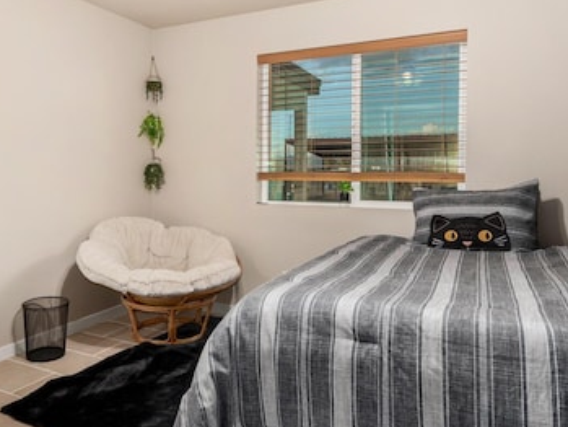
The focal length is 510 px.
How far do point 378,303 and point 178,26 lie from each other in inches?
133

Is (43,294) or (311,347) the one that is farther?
(43,294)

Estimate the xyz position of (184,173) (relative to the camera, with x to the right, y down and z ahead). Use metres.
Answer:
(-0.87, -0.35, 4.34)

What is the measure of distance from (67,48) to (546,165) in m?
3.26

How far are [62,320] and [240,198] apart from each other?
1.62 m

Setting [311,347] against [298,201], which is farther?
[298,201]

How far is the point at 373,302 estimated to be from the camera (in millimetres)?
1755

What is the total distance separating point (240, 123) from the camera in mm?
4108

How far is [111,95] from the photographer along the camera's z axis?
12.8ft

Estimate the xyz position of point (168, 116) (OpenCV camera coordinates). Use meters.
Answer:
(-1.02, -0.85, 4.36)

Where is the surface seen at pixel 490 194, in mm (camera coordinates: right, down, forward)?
(1167, -123, 3131)

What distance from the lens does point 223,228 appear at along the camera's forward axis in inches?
167

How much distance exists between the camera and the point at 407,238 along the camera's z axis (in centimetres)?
351

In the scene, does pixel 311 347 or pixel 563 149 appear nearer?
pixel 311 347

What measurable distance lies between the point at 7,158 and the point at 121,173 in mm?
1106

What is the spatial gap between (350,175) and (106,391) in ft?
7.18

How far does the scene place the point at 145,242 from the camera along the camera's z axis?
4014 millimetres

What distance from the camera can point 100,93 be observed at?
3775 mm

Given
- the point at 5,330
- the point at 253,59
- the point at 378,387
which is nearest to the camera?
the point at 378,387

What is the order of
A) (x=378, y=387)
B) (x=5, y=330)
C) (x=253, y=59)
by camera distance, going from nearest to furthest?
(x=378, y=387) → (x=5, y=330) → (x=253, y=59)

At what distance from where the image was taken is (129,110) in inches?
162

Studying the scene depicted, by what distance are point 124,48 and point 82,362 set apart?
8.02 feet

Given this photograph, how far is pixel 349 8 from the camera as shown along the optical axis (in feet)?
12.2
